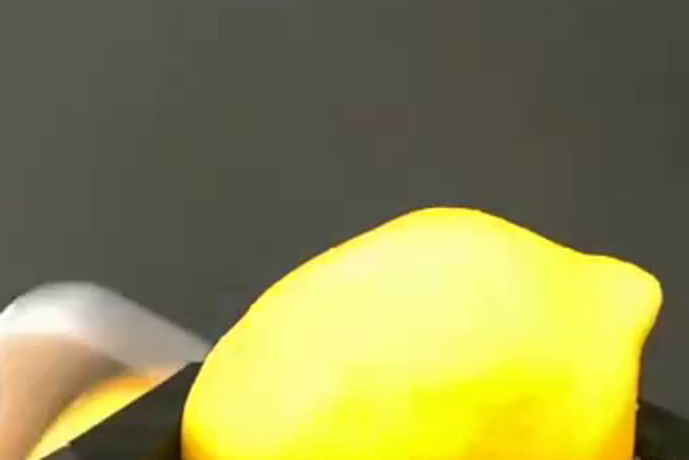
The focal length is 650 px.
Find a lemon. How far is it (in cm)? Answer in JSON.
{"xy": [414, 403], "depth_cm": 6.9}
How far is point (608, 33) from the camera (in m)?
0.26
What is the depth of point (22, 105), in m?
0.28
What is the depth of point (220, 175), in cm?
26.4
